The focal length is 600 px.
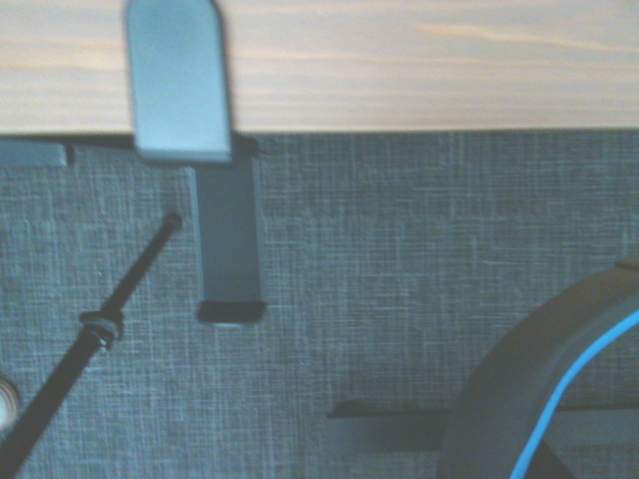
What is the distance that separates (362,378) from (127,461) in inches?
17.04

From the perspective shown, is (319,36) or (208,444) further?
(208,444)

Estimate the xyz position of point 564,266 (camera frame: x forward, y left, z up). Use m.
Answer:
(1.049, -0.419, -0.056)

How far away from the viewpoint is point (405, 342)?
105.3 cm

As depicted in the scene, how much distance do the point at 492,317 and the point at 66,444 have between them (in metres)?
0.769

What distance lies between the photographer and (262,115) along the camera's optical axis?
0.253 meters

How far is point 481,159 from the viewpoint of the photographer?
1.024m

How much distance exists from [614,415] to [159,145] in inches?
42.87

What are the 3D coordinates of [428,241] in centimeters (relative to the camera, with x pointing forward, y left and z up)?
(103.3, -18.4, -1.3)

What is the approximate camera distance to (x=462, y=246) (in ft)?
3.398

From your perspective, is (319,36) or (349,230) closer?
(319,36)

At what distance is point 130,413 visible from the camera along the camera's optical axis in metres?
1.048

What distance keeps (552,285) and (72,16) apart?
0.965 meters

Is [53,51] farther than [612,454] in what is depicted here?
No

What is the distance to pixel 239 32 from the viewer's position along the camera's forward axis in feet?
0.818

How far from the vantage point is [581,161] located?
3.392 feet

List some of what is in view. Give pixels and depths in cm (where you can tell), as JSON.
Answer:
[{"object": "hook", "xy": [179, 80], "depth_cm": 23.9}, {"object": "headphone", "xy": [540, 398]}]

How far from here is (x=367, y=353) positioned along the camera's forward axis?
105.2 centimetres
